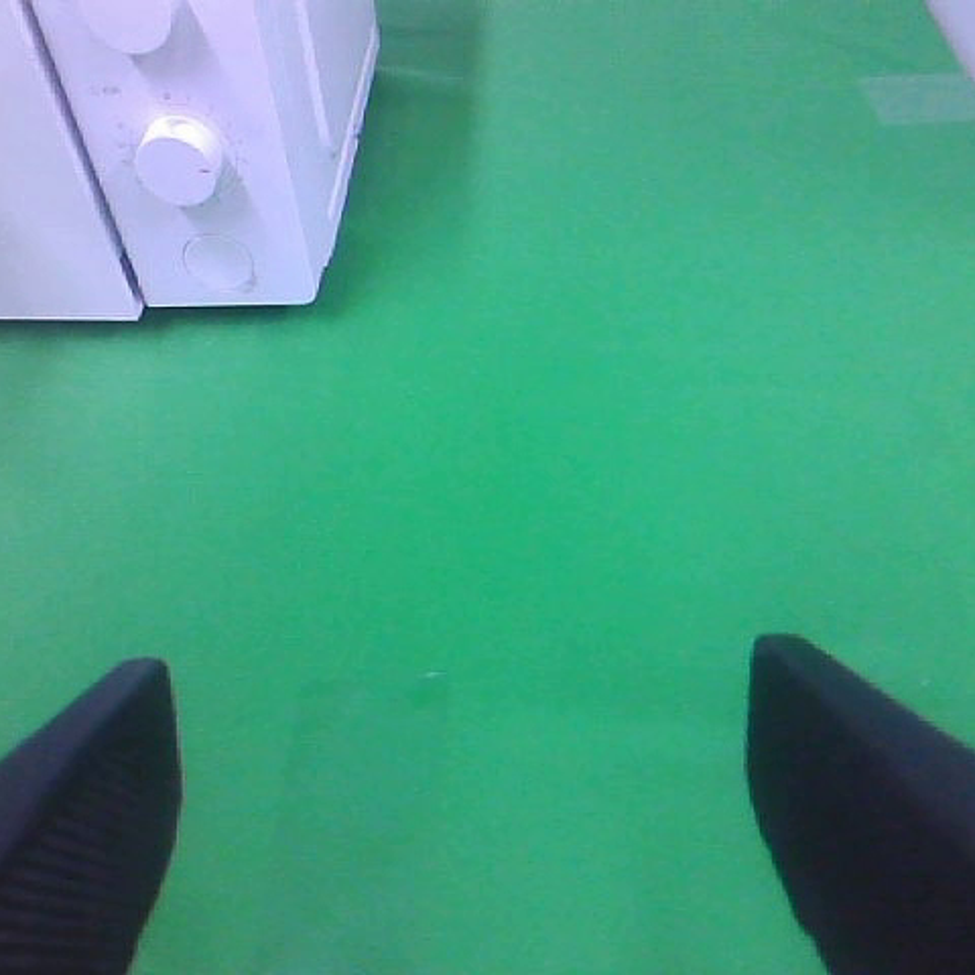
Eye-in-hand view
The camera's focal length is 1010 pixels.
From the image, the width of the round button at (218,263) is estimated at 0.03 meters.
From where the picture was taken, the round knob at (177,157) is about 0.45 meters away.
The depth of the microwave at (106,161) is 0.47 meters.
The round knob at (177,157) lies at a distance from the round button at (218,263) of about 0.07 meters.
